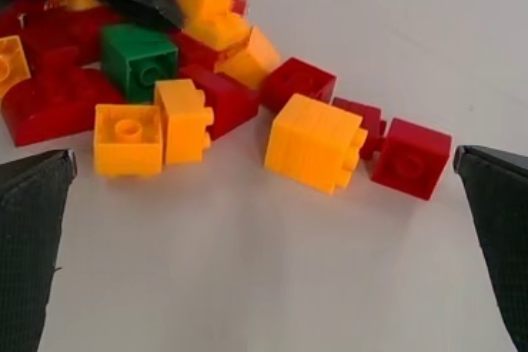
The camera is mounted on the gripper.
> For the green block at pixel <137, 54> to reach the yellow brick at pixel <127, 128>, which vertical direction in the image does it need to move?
Down
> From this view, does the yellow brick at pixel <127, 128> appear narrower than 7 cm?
Yes
